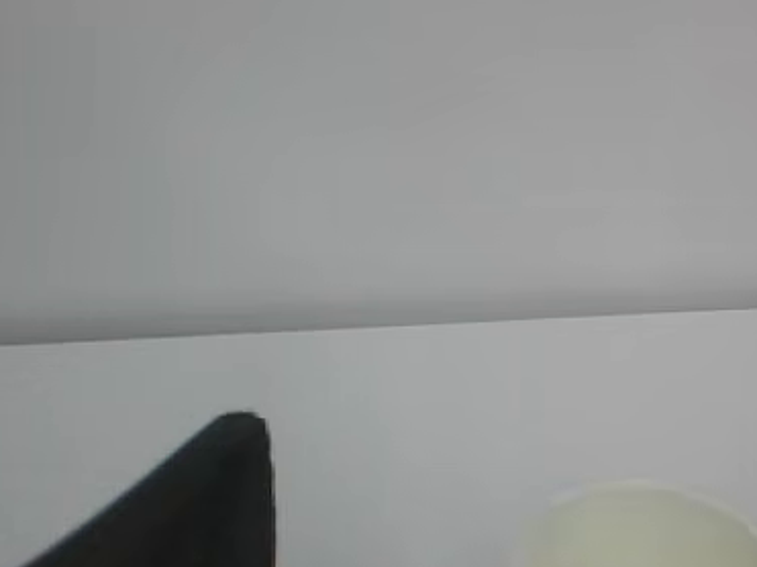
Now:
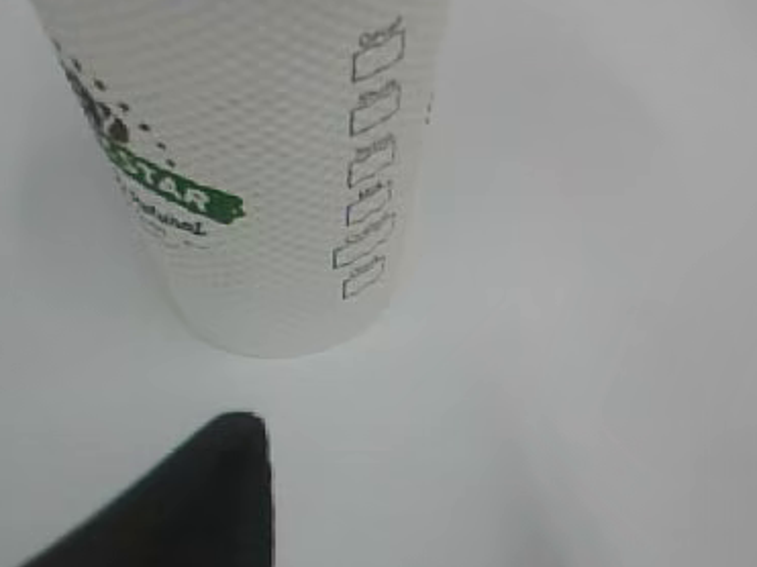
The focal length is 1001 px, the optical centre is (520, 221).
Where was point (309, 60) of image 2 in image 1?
out of view
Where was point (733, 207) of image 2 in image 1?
out of view
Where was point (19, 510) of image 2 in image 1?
out of view
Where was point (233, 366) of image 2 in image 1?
out of view
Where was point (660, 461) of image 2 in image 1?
out of view
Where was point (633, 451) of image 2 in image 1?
out of view
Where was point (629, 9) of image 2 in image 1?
out of view
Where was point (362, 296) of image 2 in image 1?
out of view
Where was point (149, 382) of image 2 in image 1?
out of view
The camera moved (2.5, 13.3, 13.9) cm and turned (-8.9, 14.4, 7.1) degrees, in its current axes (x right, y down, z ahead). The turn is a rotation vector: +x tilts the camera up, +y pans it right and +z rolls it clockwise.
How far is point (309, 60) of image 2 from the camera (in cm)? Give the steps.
In image 1: out of view, so can't triangulate
Depth by eye ≈ 16.8 cm
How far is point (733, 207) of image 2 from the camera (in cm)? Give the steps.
In image 1: out of view, so can't triangulate
Depth by eye ≈ 28.7 cm
